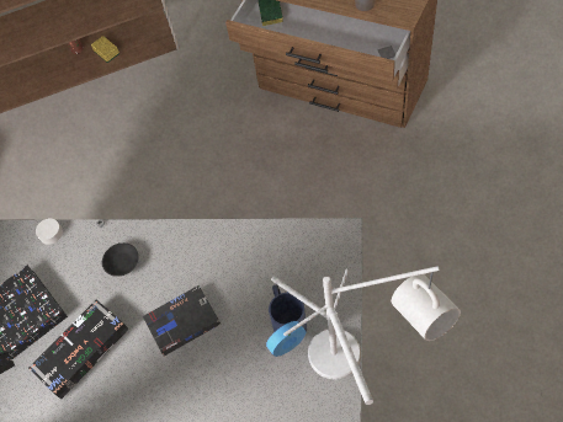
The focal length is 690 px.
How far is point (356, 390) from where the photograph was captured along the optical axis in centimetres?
129.7

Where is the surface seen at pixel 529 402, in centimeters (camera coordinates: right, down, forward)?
(71.4, 55.6, 199.6)

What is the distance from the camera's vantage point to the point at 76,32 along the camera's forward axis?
2.68 m

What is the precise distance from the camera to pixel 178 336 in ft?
4.49

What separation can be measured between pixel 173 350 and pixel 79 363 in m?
0.19

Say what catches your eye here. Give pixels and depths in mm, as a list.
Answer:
- mug (285, 309): 1337 mm
- bowl (120, 260): 1498 mm

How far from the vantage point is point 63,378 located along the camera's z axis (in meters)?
1.33

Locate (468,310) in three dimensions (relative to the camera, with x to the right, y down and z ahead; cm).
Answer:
(58.2, 31.3, 216.3)

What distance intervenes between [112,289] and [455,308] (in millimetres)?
739

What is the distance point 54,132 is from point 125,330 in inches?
61.49

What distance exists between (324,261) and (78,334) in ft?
1.75

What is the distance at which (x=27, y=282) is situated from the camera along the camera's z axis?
57.50 inches

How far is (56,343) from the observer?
1.37 metres

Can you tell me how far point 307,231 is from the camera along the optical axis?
4.894 feet

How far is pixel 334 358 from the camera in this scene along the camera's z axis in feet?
4.33
